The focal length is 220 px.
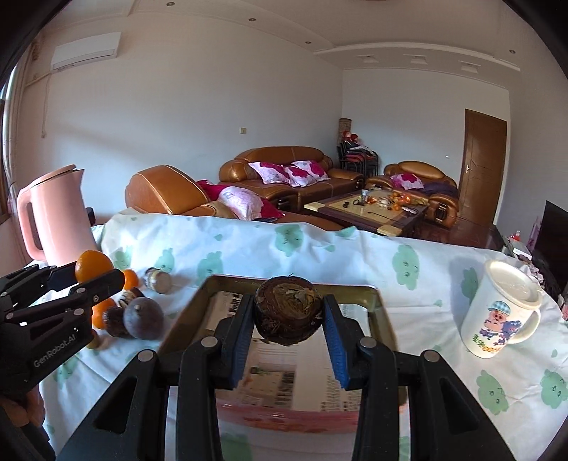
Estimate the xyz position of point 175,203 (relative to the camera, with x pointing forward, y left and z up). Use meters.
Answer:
(1.078, 0.613, 0.228)

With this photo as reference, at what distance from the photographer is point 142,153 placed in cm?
177.6

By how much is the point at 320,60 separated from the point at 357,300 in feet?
14.961

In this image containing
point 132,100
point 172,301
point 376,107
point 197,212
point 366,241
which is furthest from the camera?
point 376,107

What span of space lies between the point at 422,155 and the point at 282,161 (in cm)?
266.5

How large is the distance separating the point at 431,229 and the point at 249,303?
10.425ft

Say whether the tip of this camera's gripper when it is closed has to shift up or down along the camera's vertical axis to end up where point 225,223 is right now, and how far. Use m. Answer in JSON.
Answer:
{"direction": "up", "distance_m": 0.070}

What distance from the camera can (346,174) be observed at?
334.4 centimetres

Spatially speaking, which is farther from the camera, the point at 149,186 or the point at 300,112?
the point at 300,112

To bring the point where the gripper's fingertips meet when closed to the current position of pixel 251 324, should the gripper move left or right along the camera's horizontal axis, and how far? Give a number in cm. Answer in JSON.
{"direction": "left", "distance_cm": 1.9}

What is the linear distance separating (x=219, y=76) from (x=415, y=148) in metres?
3.499

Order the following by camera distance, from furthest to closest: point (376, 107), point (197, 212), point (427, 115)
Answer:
point (376, 107)
point (427, 115)
point (197, 212)

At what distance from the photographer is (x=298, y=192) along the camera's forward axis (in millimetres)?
2341

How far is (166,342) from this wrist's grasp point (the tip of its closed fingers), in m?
0.120

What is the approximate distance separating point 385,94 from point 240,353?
479.3cm

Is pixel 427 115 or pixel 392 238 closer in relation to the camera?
pixel 392 238

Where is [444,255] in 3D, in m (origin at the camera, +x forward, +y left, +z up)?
(0.273, -0.244, -0.017)

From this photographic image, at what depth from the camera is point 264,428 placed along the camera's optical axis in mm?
125

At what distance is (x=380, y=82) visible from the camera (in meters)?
3.183

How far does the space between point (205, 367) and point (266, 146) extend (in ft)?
10.703

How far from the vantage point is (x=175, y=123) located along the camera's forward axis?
1.920 meters

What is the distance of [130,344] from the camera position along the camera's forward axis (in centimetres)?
18.6

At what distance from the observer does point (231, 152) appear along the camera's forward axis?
2603mm

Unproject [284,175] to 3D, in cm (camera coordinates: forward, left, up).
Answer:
(245.4, 3.1, 80.7)

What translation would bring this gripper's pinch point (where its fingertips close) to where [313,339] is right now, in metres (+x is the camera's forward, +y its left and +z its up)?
(0.090, -0.028, -0.067)

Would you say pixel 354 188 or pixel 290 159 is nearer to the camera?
pixel 290 159

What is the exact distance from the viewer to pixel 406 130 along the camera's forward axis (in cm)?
327.5
